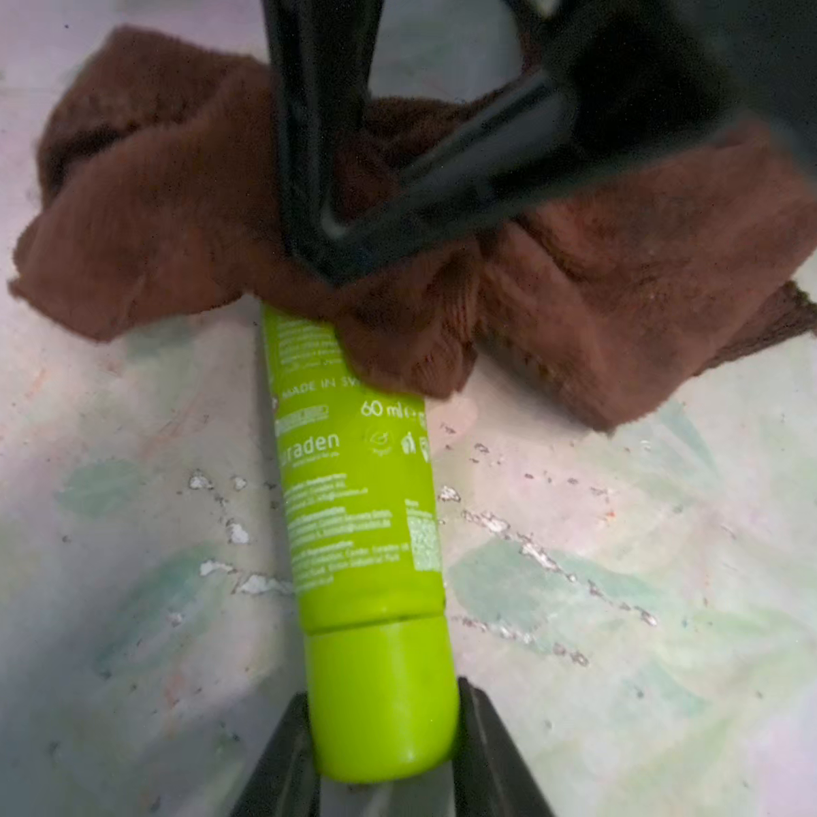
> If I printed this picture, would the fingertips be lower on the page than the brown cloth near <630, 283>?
Yes.
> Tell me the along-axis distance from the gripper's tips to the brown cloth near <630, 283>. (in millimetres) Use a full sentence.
Looking down the gripper's axis, the fingertips are behind the brown cloth near <630, 283> by 47 mm.
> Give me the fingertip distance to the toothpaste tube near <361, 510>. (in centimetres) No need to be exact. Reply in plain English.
Straight-line range from the fingertips to the toothpaste tube near <361, 510>: 4 cm.
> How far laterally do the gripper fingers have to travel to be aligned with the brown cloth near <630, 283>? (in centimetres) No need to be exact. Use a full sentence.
Centering the tool tip on the brown cloth near <630, 283> calls for a sideways translation of 6 cm right.
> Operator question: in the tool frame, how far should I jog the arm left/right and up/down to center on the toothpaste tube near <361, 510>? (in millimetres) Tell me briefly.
It's 5 mm left and 36 mm up.
